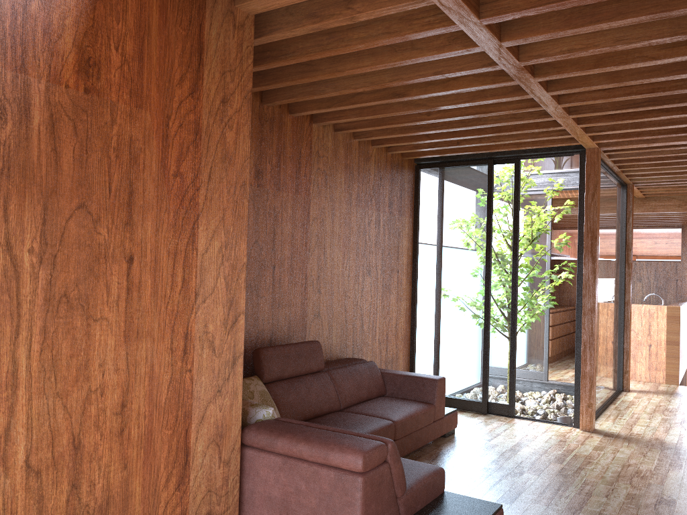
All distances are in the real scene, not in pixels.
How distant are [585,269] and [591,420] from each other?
3.99 ft

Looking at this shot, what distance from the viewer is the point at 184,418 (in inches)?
87.1

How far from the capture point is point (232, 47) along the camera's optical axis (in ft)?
7.87

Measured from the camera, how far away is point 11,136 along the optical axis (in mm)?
1664

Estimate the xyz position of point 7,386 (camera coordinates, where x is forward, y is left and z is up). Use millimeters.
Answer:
(1665, 967, -352)

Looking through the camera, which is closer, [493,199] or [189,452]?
[189,452]

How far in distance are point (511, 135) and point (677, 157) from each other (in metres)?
1.70

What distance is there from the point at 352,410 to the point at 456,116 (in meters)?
2.09

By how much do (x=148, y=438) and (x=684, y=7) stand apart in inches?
102

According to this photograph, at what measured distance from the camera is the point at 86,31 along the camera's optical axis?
1852mm

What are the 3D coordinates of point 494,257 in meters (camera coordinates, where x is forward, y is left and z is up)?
(5.33, -1.27, 0.03)

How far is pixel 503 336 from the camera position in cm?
527

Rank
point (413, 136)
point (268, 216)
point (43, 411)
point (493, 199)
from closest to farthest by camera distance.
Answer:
point (43, 411)
point (268, 216)
point (413, 136)
point (493, 199)

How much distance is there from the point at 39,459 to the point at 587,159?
4.44m

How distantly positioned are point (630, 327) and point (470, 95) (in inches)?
165

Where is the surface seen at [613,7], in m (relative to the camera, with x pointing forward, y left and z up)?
(2.46, -1.08, 1.05)

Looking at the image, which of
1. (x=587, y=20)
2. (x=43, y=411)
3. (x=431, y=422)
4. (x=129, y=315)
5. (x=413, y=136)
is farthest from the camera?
(x=413, y=136)

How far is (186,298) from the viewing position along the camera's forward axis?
221 cm

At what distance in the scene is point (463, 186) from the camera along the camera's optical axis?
546 centimetres

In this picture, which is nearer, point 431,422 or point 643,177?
point 431,422

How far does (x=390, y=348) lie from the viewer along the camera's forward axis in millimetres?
5350

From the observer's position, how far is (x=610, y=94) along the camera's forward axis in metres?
3.50

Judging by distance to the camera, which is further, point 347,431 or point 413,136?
point 413,136
